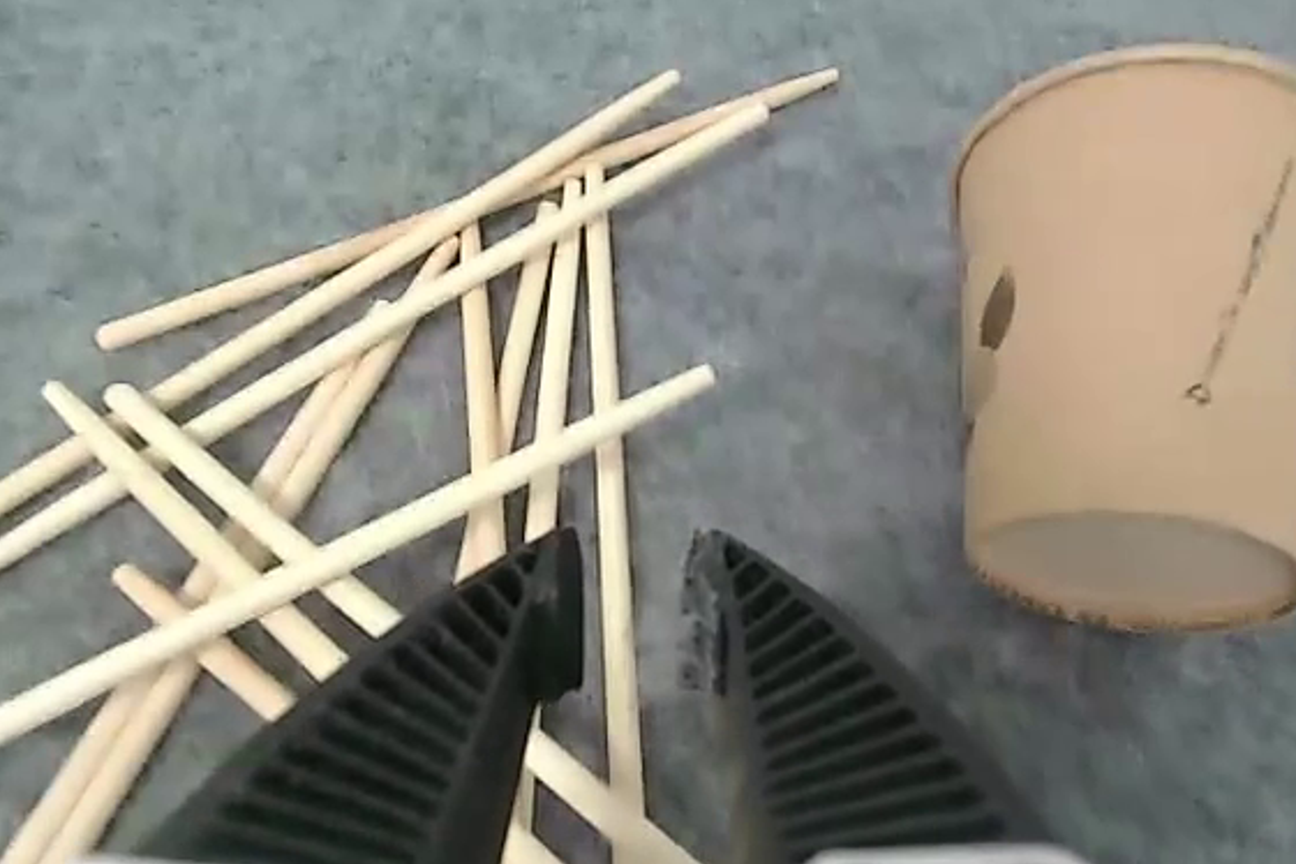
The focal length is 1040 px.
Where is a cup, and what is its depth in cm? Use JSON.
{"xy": [1146, 322], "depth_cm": 16.1}
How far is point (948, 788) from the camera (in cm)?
8.6
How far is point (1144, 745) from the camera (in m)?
0.181
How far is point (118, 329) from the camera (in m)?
0.220
